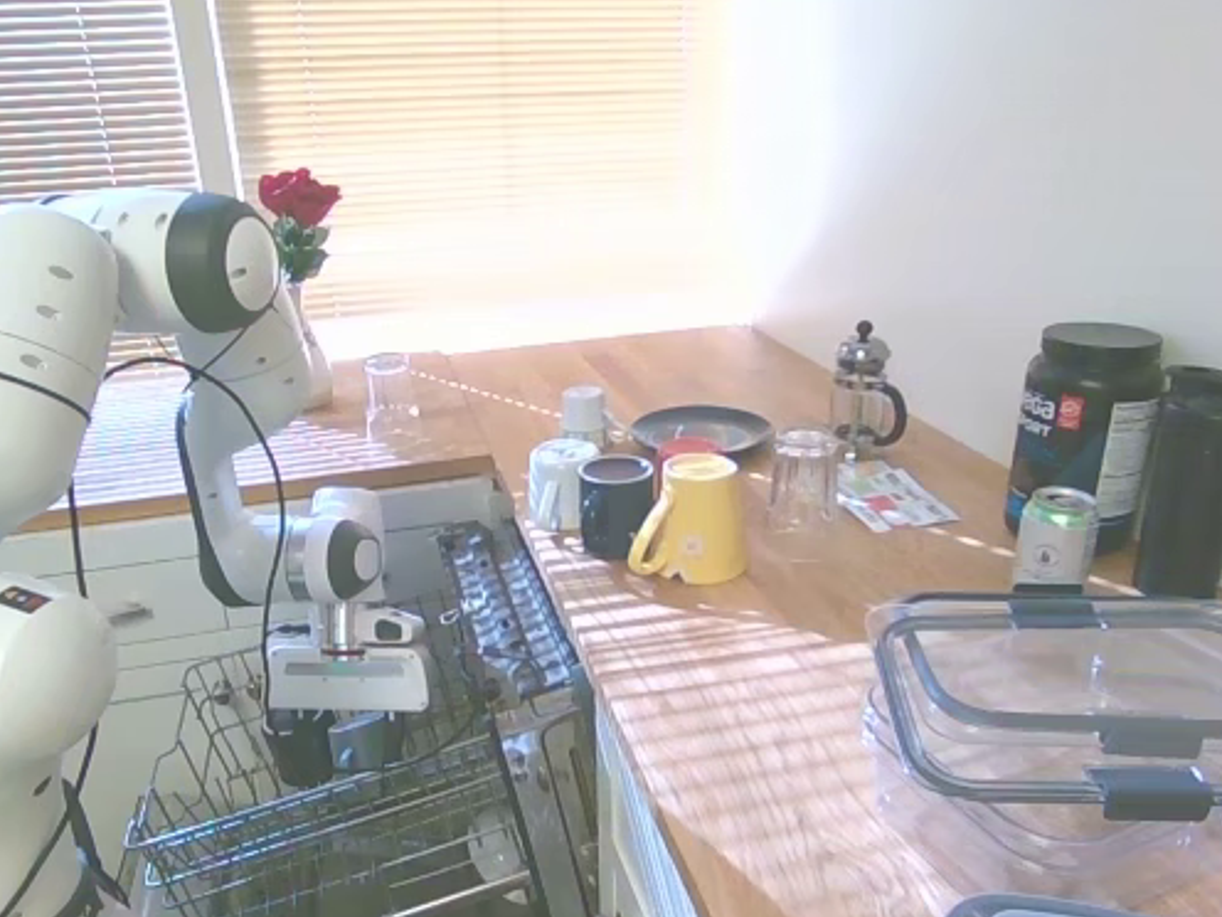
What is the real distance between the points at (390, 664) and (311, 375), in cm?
37.1
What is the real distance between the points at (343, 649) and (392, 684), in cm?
6.8
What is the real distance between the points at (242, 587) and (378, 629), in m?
0.16
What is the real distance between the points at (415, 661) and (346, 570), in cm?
15.2
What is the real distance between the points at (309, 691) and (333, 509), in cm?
22.5
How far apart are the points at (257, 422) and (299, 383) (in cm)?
5.3
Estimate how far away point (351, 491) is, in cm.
109.2
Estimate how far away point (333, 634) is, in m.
1.08
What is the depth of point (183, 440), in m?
0.92
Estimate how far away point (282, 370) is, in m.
0.85
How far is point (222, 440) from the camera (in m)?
0.90
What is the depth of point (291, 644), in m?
1.12
